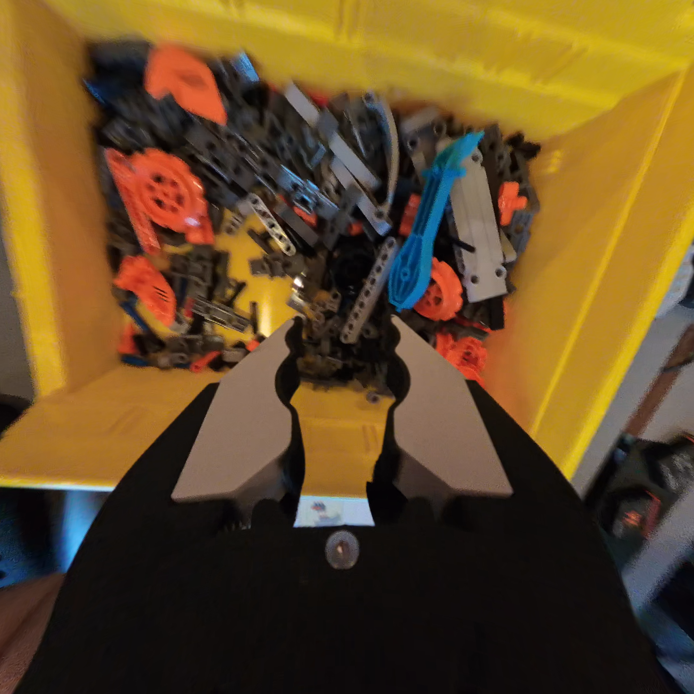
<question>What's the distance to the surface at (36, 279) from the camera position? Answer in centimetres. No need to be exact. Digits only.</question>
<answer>15</answer>
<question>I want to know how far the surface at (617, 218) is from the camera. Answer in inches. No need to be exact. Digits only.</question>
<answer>5</answer>
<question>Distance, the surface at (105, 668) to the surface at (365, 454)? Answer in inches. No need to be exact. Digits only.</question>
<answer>5</answer>
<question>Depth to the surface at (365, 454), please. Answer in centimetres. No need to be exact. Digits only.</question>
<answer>17</answer>
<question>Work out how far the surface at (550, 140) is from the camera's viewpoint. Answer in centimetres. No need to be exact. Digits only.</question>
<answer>18</answer>
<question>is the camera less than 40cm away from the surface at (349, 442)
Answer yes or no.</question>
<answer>Yes</answer>
